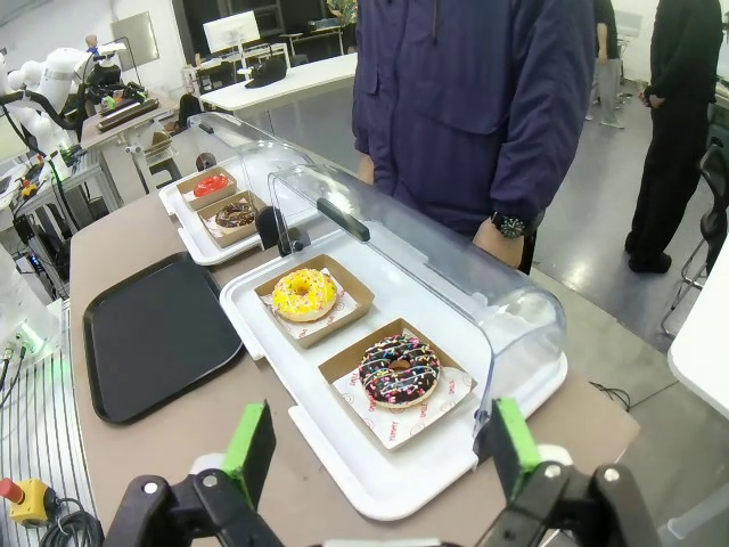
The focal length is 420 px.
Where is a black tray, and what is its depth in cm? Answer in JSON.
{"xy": [157, 331], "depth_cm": 62.6}
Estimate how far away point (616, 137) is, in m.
2.581
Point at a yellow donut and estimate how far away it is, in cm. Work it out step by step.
Position in the image: (304, 295)
Opposite edges: (272, 295), (335, 295)
Size in pixels = 335 − 272 = 63 px
Real size ≈ 9.2 cm
Distance from the camera = focal length × real size ÷ size in pixels = 420 × 9.2 ÷ 63 = 61.3 cm
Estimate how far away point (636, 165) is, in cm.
221.3
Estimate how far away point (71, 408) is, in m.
0.671
